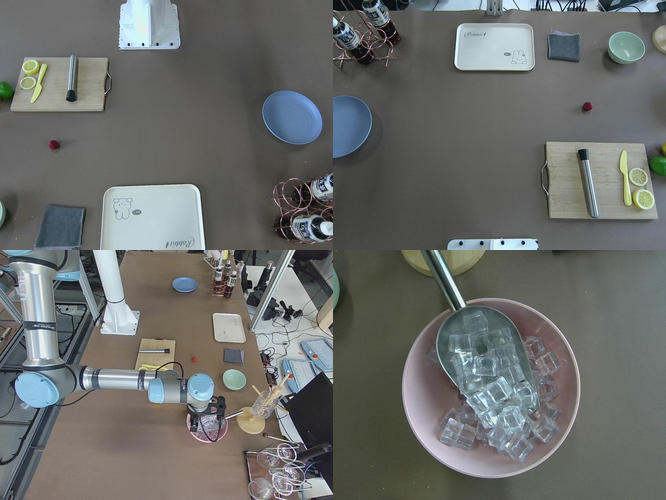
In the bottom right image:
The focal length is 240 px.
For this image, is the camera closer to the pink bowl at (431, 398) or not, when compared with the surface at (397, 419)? yep
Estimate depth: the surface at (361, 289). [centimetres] 39.6 cm
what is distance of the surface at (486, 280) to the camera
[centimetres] 37.3 cm
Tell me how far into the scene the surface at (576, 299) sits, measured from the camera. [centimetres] 35.6 cm
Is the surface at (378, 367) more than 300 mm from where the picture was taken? yep
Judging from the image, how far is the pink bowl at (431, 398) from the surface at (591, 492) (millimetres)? 260 mm
